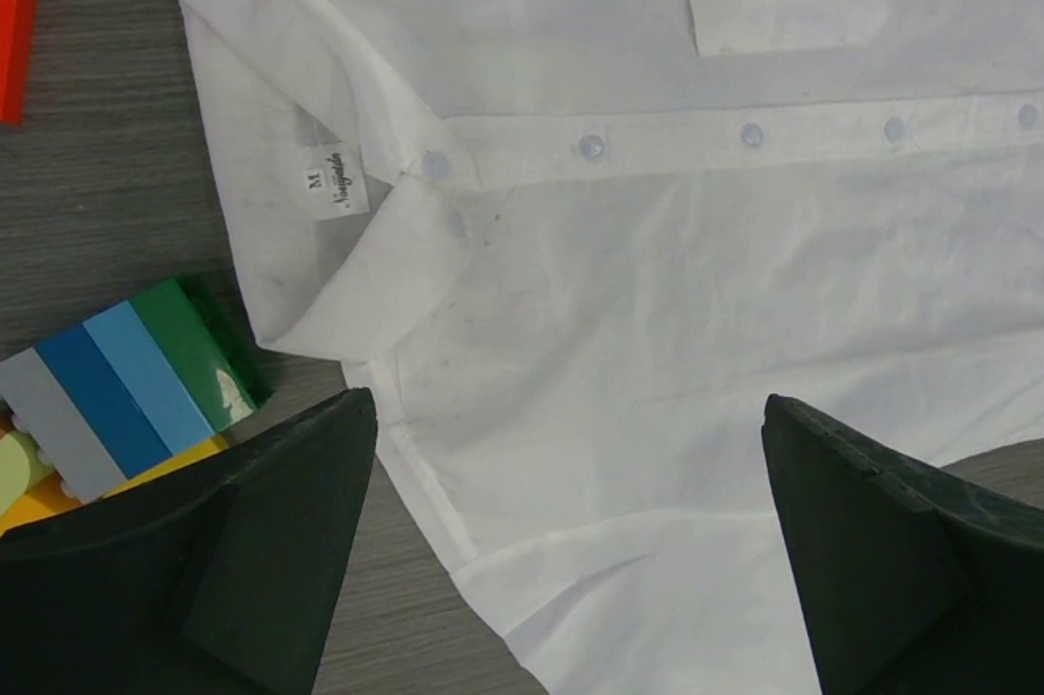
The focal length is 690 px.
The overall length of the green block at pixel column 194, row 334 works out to 62 mm.
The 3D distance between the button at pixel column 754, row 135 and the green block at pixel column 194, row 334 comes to 275 mm.
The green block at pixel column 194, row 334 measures 29 mm across.
